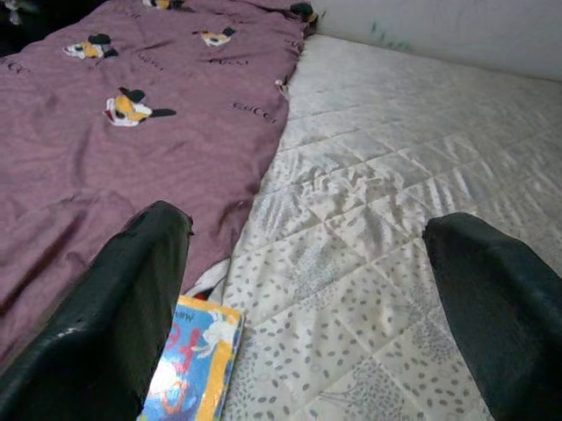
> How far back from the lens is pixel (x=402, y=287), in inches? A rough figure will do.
around 19 inches
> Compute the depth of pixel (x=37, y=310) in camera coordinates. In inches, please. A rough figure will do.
around 13 inches
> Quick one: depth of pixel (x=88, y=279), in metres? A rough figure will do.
around 0.06 metres
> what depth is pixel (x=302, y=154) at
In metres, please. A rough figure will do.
around 0.68 metres
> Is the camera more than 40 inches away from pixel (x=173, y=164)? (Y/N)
N
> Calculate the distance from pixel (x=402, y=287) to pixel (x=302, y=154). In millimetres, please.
around 317 millimetres
